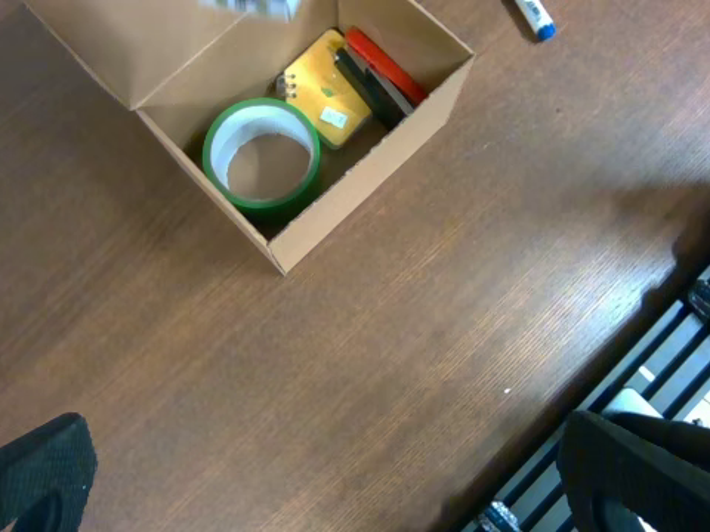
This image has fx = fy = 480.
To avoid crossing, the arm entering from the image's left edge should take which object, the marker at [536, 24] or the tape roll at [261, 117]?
The tape roll.

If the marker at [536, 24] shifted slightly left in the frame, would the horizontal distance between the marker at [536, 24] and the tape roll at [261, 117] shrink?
Yes.

